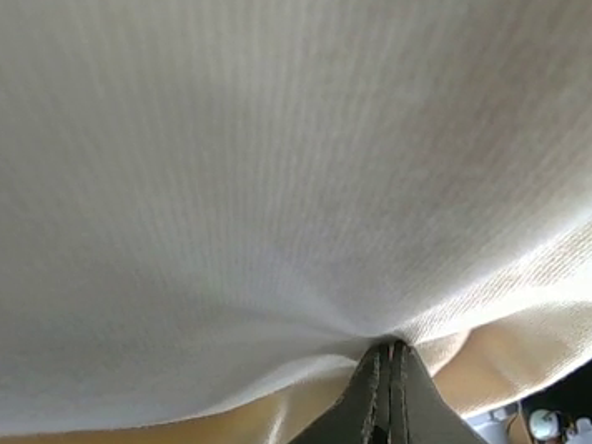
**From the surface at (x=278, y=285), how far is the surface at (x=522, y=102)? No need to be exact. Write numbers in words.**
Five centimetres.

**How far from the surface at (x=506, y=0) is the surface at (x=443, y=296)? No need to be exact. Write numbers in words.**
Six centimetres.

**The surface at (x=489, y=34) or the surface at (x=463, y=185): which one is nearer the camera?**
The surface at (x=489, y=34).

**Work out which of the surface at (x=506, y=0) and the surface at (x=278, y=285) is closer to the camera.**
The surface at (x=506, y=0).

**Is the surface at (x=522, y=102) less than 3.8 centimetres from the camera? True or false?**
False.

